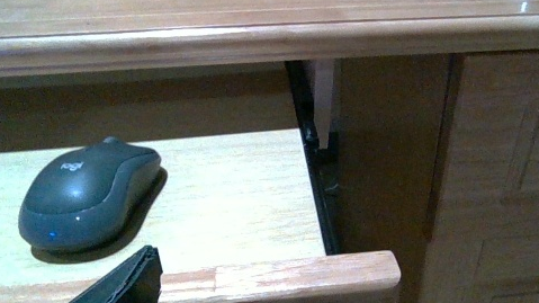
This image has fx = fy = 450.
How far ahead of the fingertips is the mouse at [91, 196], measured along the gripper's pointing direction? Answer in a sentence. Counting only the direction the gripper points, the mouse at [91, 196] is ahead of the jaw tips by 10.7 cm.
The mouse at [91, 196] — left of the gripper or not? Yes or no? Yes
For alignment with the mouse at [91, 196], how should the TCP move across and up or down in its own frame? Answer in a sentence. The in-plane displacement from the gripper axis to the mouse at [91, 196] amounts to 11.8 cm to the left and 5.5 cm down.
